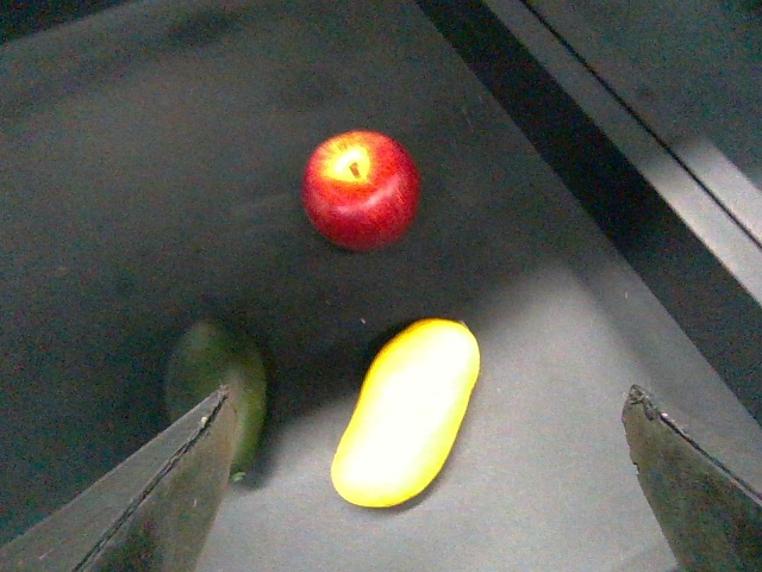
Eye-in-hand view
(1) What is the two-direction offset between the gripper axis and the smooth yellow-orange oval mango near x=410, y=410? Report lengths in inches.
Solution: You'd move 0.3 inches right and 4.6 inches down.
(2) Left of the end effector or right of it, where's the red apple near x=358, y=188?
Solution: Left, as far as I can tell.
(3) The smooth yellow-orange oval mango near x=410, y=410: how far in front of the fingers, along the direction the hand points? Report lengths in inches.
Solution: Looks like 4.6 inches.
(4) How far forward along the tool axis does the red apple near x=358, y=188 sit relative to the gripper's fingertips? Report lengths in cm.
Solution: Approximately 22.0 centimetres.
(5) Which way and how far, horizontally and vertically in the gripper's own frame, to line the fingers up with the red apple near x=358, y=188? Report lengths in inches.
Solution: Shift 0.9 inches left and 1.0 inches down.
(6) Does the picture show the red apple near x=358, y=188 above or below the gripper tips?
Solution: The red apple near x=358, y=188 appears above the gripper tips in the picture.
